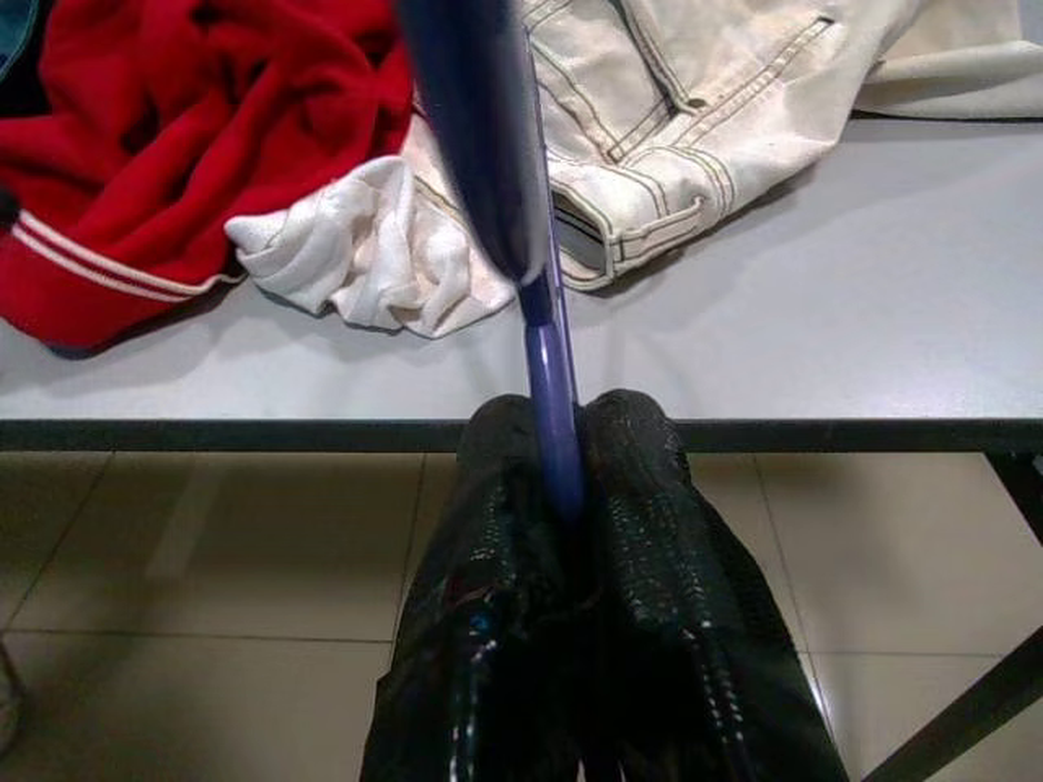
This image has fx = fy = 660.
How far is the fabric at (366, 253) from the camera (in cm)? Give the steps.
Actual span ≈ 5.9 cm
Endpoints: (336, 180), (398, 329)
Span in pixels = √((398 − 336)² + (329 − 180)²) = 161 px
Distance = focal length × actual span / span in pixels = 660 × 5.9 / 161 = 24.2 cm
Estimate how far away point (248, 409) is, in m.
0.23
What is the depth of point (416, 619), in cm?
6.1
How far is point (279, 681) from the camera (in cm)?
82.2
